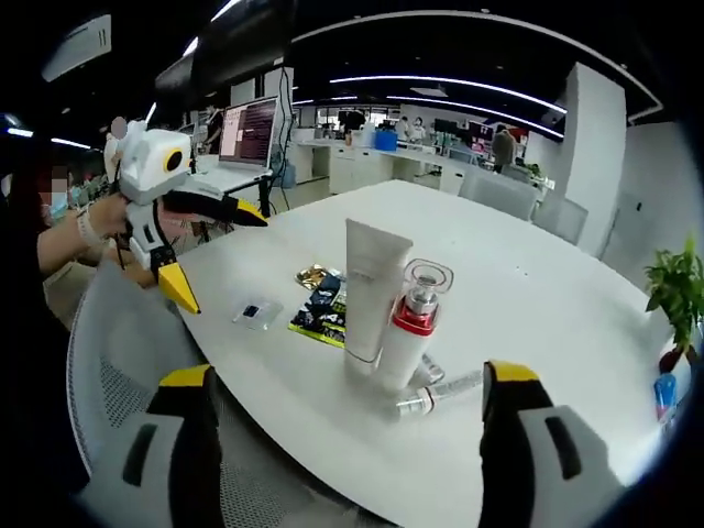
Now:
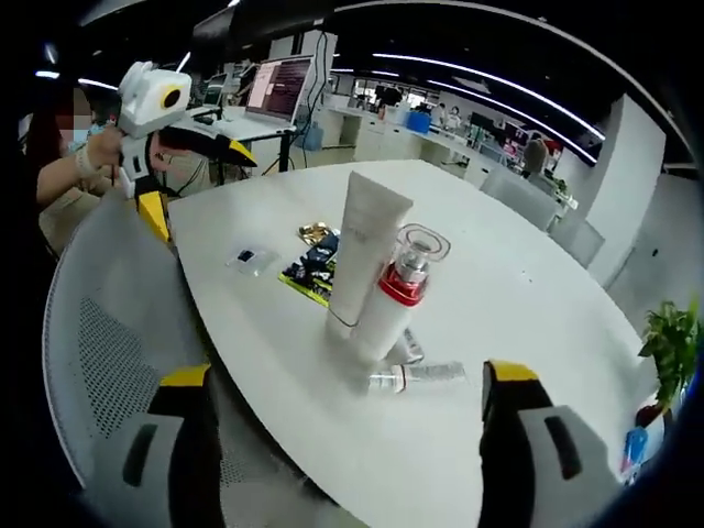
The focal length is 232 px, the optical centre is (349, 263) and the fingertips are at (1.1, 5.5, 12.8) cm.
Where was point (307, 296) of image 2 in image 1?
[320, 341]
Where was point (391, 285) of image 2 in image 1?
[404, 320]
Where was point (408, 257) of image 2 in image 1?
[417, 293]
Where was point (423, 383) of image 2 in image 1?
[448, 398]
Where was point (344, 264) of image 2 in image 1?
[355, 307]
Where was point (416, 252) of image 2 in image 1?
[423, 287]
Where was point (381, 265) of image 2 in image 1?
[391, 303]
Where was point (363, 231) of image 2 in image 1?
[368, 274]
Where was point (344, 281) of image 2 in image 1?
[357, 322]
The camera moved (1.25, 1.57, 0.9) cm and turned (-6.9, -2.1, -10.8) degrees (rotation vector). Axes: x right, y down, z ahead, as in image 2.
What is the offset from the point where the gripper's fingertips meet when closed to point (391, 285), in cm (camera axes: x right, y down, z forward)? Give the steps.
In image 1: (404, 320)
Lens distortion: too large to triangulate
Depth by eye ~ 17.7 cm
Right of the camera = (x - centre x) * depth / focal length = (391 - 349) * 17.7 / 232 = 3.2 cm
Down from the camera = (y - centre y) * depth / focal length = (285 - 263) * 17.7 / 232 = 1.7 cm
From the fingertips = (right, down, depth) - fingertips = (3.2, 1.7, 17.7) - (1.1, 5.5, 12.8) = (2.1, -3.8, 4.9) cm
Between the fingers? no
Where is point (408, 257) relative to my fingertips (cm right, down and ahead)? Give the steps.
In image 1: (417, 293)
Lens distortion: small
With the camera's turn undone = (417, 293) rotated by (6.9, 2.1, 10.8) degrees = (421, 278)
Shift in y = 278 - 257 = 21 px
Pixels from centre = 278 - 263 = 15 px
Depth = (focal length * move down - pixels from centre * move ahead) / shift = (232 * 1.57 - 15 * 0.9) / 21 = (364.24 - 13.5) / 21 = 350.74 / 21 = 16.7 cm
Right of the camera = (x - centre x) * depth / focal length = (408 - 349) * 16.7 / 232 = 4.2 cm
Down from the camera = (y - centre y) * depth / focal length = (257 - 263) * 16.7 / 232 = -0.4 cm
From the fingertips = (right, down, depth) - fingertips = (4.2, -0.4, 16.7) - (1.1, 5.5, 12.8) = (3.1, -5.9, 3.9) cm
Between the fingers? no
